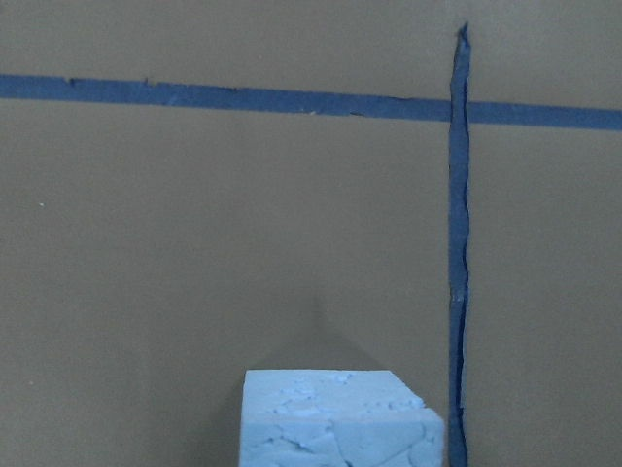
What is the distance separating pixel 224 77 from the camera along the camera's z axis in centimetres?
19.9

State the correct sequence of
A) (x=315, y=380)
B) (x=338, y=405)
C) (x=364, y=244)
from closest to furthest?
(x=338, y=405), (x=315, y=380), (x=364, y=244)

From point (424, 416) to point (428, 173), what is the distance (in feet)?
0.361

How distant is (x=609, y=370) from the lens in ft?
0.706

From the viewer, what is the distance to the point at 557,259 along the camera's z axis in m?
0.214

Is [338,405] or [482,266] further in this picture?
[482,266]

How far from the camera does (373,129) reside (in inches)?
8.10

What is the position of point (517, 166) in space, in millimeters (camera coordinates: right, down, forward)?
(97, -33, 213)

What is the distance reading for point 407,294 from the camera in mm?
205

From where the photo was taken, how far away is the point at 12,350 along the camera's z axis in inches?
7.29

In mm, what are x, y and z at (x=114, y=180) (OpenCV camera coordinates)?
(-84, -24, 192)

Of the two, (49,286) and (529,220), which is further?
(529,220)

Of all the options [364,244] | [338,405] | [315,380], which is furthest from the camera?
[364,244]

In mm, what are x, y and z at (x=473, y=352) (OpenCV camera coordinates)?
(75, 53, 208)

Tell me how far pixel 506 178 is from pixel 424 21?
3.25 inches

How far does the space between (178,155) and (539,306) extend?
0.179 metres

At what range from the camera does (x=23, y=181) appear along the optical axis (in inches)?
7.39

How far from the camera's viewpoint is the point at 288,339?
198 mm

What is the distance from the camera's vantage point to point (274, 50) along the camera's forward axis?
20.2cm

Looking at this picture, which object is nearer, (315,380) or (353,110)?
(315,380)

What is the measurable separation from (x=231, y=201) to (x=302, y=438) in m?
0.104

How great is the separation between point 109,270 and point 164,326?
0.108ft

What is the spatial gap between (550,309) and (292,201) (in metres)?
0.132
